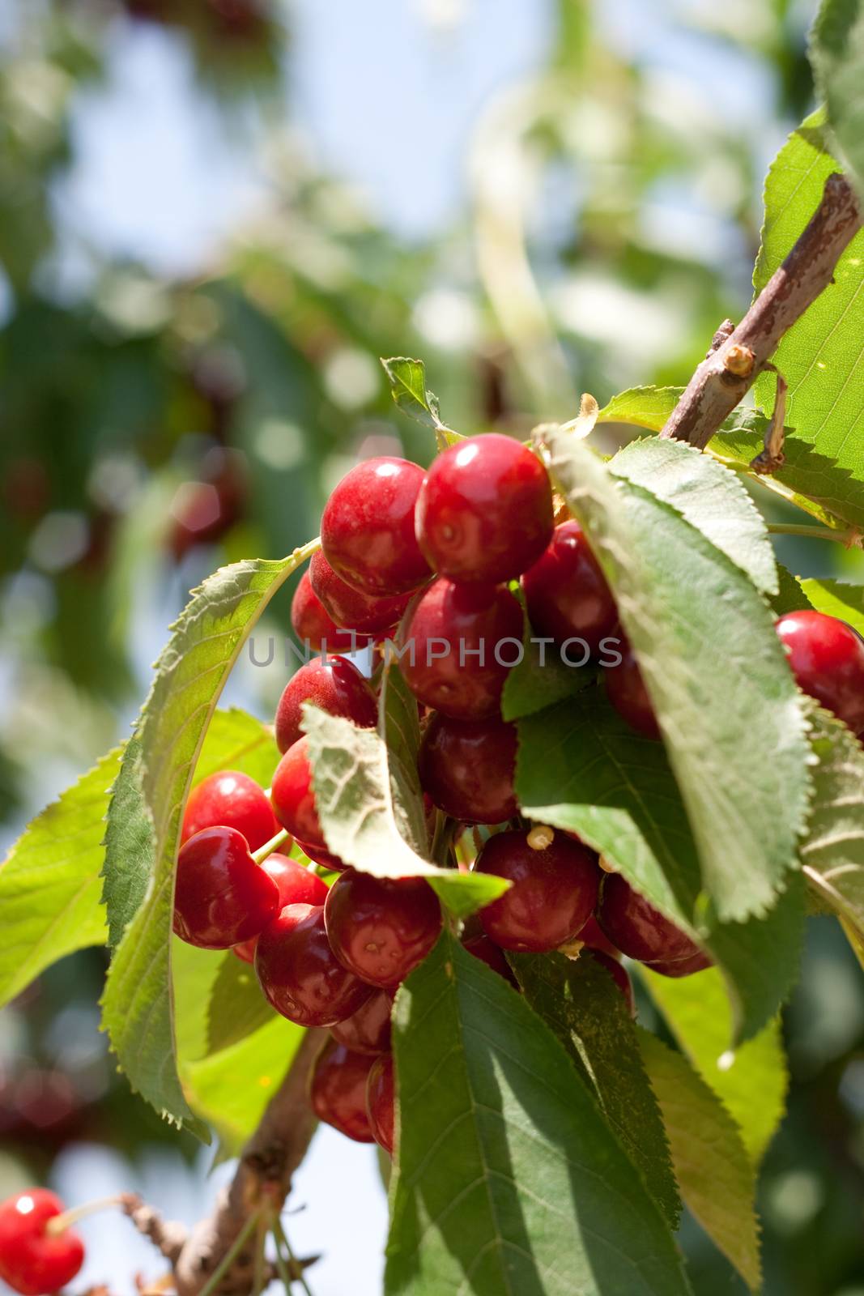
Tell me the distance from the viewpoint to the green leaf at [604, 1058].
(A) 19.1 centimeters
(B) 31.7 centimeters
B
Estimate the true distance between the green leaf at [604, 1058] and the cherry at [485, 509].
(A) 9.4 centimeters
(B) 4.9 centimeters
A
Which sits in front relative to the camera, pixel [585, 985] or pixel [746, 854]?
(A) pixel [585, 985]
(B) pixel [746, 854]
B
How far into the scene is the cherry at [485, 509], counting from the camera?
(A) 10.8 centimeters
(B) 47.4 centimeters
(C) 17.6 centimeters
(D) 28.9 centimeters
D
